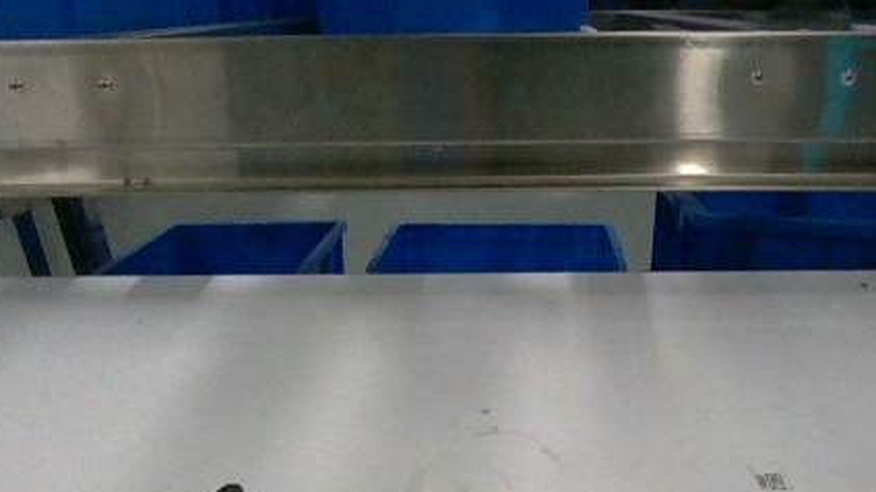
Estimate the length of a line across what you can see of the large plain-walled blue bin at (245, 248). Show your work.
Real size ~ 35.0 cm
Endpoints: (139, 248), (341, 248)
Apparent size = 341 - 139 = 202 px
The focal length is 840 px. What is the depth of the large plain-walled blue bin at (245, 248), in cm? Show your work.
Distance = focal length * real size / apparent size = 840 * 35.0 / 202 = 145.5 cm
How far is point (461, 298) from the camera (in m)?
0.59
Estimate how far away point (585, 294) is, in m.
0.59
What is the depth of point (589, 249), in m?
1.56
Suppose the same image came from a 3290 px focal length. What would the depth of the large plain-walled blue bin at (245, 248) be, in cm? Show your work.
Distance = focal length * real size / apparent size = 3290 * 35.0 / 202 = 570.0 cm
